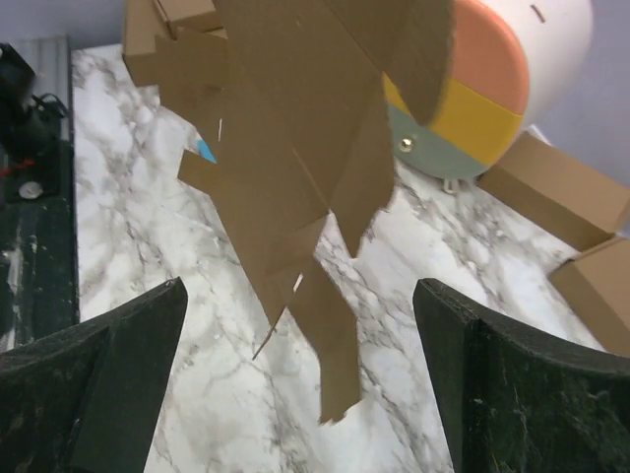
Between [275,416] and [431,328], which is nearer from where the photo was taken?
[431,328]

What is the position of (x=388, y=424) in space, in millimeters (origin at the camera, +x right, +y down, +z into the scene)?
(77, 200, 414)

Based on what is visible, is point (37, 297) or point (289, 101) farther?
point (37, 297)

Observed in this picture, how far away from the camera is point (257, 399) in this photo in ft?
1.384

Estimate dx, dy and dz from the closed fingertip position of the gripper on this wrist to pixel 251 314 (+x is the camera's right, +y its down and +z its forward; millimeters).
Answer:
(-73, 75, 322)

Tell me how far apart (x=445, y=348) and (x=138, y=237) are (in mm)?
490

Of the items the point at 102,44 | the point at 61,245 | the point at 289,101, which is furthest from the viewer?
the point at 102,44

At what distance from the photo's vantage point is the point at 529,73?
387 millimetres

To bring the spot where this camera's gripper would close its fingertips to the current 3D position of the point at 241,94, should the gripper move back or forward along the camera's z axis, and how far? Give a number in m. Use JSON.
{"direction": "forward", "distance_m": 0.146}

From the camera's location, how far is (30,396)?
6.7 cm

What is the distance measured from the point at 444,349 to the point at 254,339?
365 millimetres

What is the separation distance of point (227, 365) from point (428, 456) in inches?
9.31

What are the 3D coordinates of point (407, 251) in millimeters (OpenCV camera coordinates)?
(122, 18, 525)

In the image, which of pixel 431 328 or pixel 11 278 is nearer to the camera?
pixel 431 328

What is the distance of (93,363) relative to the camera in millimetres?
86

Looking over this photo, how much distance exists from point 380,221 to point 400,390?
0.226 m

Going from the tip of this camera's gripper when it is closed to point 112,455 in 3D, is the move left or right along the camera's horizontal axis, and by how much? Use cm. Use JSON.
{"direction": "left", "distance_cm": 4.4}

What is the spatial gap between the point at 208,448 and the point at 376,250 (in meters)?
0.306

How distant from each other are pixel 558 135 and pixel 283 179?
0.561 m

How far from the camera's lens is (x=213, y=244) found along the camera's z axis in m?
0.518

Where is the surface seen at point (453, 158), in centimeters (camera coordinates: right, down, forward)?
(18.0, -10.6, 51.0)

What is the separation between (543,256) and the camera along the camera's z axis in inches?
20.86

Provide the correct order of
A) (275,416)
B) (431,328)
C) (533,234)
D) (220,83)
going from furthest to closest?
(533,234), (275,416), (220,83), (431,328)

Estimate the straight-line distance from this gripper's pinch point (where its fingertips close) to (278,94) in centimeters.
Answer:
14.5

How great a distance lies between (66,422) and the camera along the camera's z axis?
0.077 meters

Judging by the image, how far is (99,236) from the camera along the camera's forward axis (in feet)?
1.700

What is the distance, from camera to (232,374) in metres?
0.434
